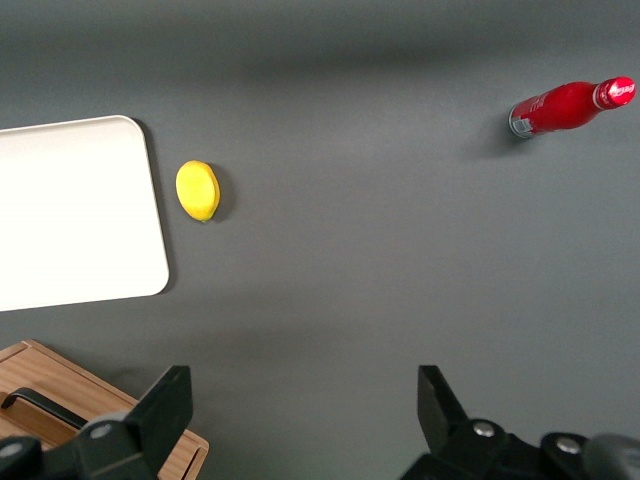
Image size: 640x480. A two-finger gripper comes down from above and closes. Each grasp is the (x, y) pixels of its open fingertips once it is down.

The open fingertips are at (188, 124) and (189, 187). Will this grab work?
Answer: No

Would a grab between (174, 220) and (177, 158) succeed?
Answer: No

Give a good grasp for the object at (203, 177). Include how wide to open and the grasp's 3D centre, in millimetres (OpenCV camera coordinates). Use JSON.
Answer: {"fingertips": [[175, 195], [230, 187]], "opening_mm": 83, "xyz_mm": [-178, -72, 564]}

